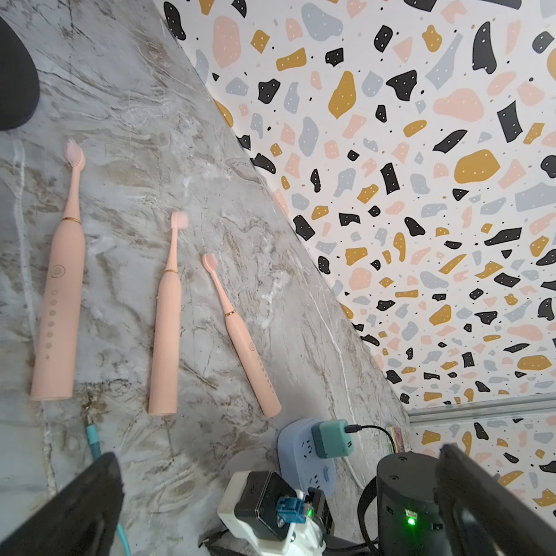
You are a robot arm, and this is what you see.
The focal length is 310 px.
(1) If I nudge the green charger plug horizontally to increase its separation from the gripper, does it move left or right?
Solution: Right
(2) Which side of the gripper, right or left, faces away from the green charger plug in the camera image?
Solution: Left
